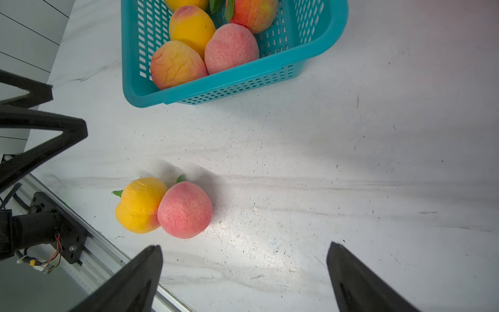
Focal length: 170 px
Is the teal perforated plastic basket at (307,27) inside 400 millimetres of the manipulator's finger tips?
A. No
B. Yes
B.
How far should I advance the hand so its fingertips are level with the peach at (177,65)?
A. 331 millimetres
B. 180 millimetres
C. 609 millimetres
B.
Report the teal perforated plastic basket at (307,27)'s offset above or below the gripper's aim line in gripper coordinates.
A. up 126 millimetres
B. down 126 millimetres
A.
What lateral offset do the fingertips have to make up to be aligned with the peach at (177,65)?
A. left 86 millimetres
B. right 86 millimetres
A.
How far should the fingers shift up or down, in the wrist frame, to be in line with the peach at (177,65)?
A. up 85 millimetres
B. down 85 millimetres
A.
